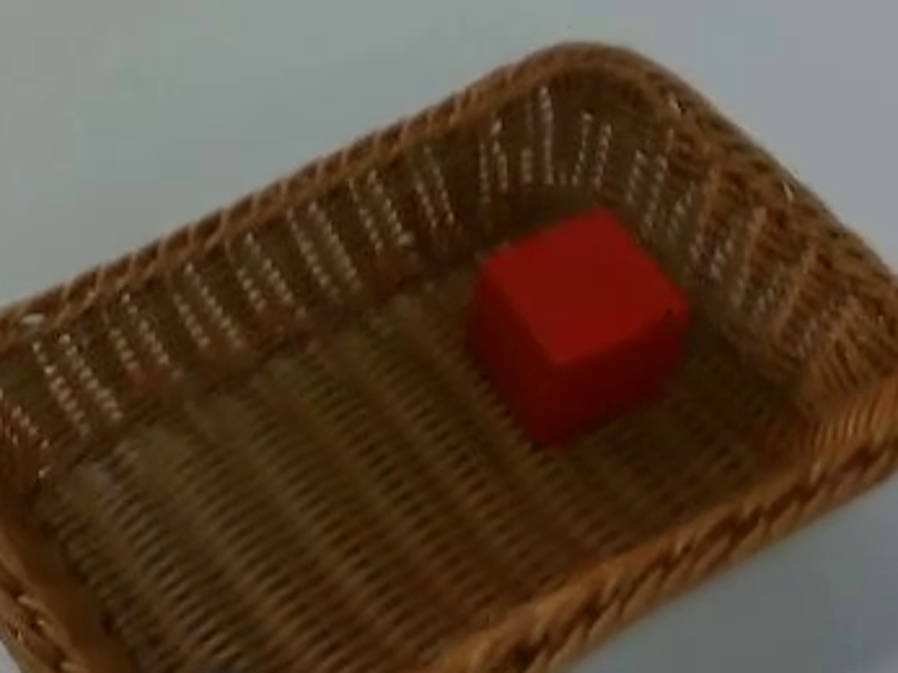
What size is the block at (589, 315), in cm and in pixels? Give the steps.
Real size ~ 7.0 cm
Opposite edges: (482, 370), (669, 276)
Apparent size = sqrt((669 - 482)**2 + (370 - 276)**2) = 209 px
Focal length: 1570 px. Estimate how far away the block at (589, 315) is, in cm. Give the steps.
Distance from the camera = focal length * real size / apparent size = 1570 * 7.0 / 209 = 52.6 cm
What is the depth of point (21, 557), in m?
0.46
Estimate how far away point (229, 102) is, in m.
0.65
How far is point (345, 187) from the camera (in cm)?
53.4
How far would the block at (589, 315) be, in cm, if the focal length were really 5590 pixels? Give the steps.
Distance from the camera = focal length * real size / apparent size = 5590 * 7.0 / 209 = 187.2 cm
